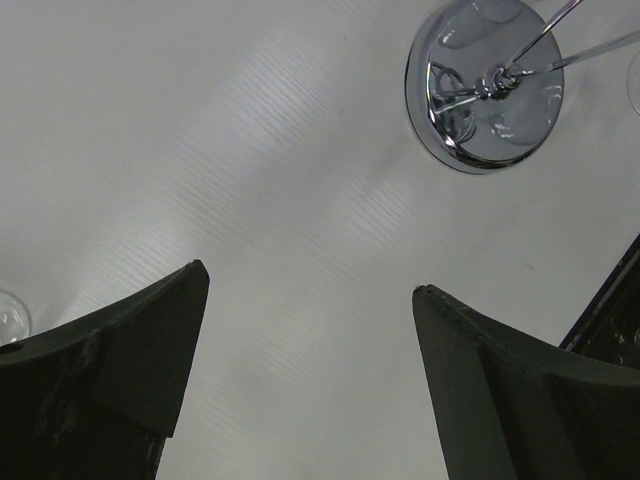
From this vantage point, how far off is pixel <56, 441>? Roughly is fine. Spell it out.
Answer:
Seven centimetres.
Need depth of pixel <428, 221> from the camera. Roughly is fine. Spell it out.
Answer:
Thirty-four centimetres.
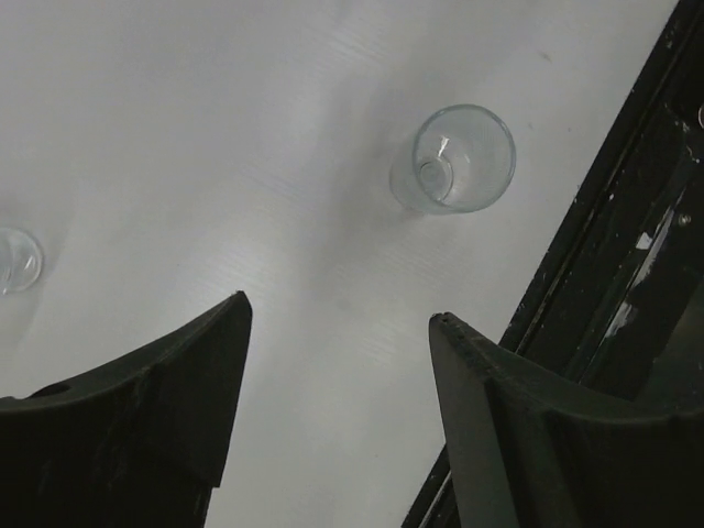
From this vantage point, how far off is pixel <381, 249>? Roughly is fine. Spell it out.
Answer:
Thirty-eight centimetres.
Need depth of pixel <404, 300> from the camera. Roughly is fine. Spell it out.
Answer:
Thirty-nine centimetres.
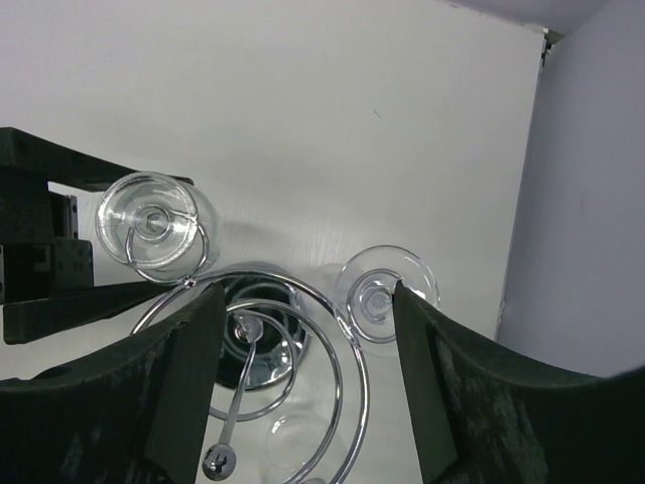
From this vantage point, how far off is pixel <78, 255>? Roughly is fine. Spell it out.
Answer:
Twenty-eight centimetres.
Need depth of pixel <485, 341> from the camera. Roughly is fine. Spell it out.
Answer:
Nine centimetres.
